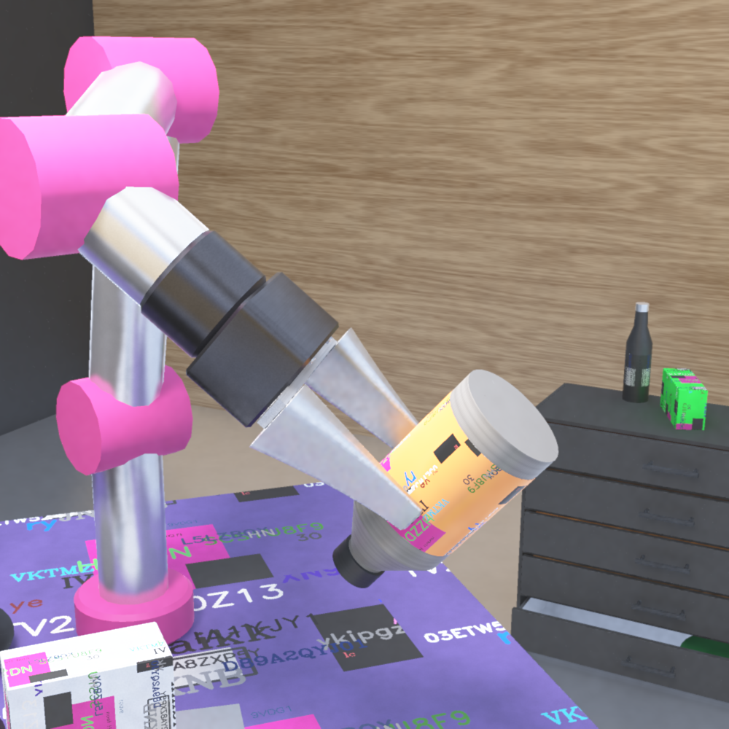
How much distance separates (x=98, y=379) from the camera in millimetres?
850

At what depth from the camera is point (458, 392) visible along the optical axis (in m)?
0.59

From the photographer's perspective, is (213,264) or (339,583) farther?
(339,583)

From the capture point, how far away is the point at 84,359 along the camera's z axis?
4340mm

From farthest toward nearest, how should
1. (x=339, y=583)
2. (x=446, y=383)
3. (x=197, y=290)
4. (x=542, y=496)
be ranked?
(x=446, y=383), (x=542, y=496), (x=339, y=583), (x=197, y=290)

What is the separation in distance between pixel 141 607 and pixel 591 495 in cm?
169.7

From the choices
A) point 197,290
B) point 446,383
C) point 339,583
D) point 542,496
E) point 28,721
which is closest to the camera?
point 28,721

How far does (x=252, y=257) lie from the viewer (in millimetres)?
4062

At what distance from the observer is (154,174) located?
600mm

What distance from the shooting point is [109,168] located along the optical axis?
0.58m

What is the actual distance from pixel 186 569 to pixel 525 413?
530mm

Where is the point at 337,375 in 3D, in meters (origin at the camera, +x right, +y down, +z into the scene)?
(-0.016, 0.007, 0.650)

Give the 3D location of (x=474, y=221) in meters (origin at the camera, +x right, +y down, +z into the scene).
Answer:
(0.360, -0.470, 3.623)

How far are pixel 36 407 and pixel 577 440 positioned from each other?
240.6 cm

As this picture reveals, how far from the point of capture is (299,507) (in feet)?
3.89

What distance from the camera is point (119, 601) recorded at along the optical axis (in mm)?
901

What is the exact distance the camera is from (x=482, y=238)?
3624 mm

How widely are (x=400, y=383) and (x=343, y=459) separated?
3.32m

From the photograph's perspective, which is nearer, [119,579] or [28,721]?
[28,721]

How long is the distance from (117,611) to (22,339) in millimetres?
3322

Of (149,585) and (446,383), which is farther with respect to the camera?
(446,383)

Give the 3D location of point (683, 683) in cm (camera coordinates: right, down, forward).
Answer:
(69.0, 69.0, 239.0)

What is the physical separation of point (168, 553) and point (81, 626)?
7.04 inches
